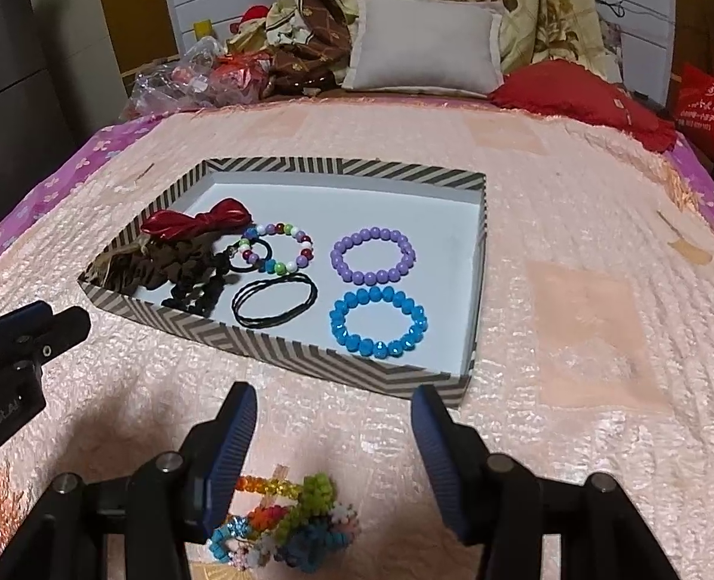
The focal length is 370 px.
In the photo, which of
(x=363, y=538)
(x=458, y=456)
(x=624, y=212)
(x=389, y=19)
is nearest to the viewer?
(x=458, y=456)

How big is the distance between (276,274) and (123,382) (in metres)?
0.150

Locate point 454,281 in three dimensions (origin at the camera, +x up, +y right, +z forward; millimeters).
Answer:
(7, 74, 273)

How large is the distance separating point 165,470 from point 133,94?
105.5cm

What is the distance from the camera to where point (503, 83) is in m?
0.763

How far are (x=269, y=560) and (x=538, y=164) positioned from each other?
490mm

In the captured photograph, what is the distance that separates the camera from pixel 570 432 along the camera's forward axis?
18.0 cm

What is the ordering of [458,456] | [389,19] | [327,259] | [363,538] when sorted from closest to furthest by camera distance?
[458,456], [363,538], [327,259], [389,19]

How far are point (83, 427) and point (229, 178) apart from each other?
0.324 meters

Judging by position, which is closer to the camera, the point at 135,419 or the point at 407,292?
the point at 135,419

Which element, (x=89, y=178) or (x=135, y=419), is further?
(x=89, y=178)

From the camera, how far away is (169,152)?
559mm

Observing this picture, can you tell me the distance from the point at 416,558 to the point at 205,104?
1.040m

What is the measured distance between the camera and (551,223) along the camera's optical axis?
32.6 cm

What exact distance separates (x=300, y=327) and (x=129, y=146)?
64.6 cm

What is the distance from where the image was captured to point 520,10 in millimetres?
715

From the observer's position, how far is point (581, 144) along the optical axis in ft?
1.497

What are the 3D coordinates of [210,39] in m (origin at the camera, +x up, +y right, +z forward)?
(0.780, -0.434, 0.866)

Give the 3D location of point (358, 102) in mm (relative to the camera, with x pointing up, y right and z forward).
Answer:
(354, 7, 627)

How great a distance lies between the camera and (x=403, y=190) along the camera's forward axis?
1.182ft

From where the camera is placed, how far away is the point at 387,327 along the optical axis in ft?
0.809

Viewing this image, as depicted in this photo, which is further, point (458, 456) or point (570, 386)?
point (570, 386)

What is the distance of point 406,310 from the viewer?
0.251 meters
